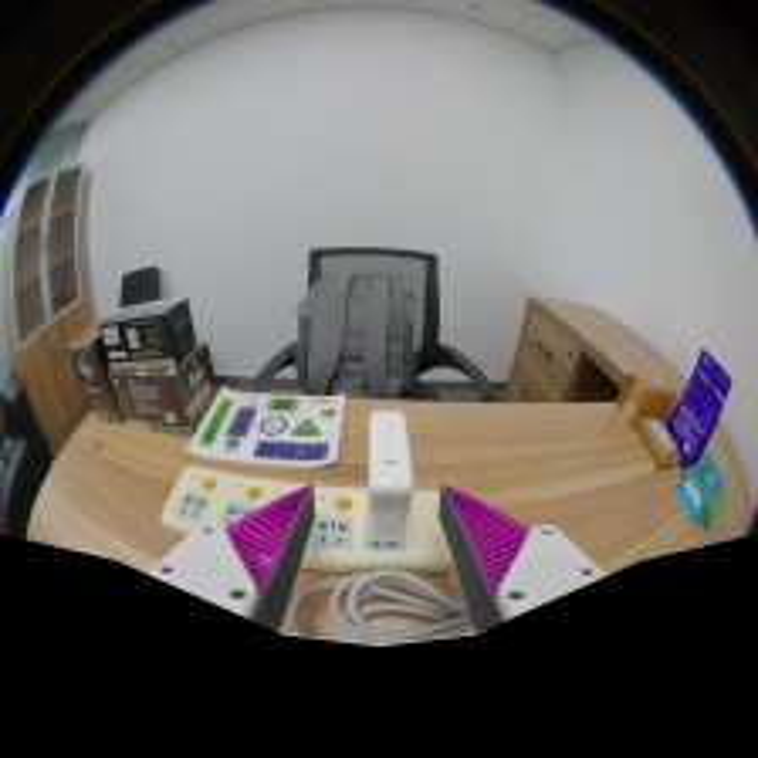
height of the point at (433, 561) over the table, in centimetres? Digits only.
3.2
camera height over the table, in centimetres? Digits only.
25.2
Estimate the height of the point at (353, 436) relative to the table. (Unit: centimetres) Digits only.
0.0
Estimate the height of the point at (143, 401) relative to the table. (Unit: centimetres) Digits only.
5.9
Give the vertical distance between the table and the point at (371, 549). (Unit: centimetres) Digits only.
3.4
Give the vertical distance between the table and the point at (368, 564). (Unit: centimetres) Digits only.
3.2
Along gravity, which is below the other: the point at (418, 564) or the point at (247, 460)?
point at (247, 460)
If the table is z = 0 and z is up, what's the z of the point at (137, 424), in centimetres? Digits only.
1.6
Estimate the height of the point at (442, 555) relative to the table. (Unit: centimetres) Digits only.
3.3
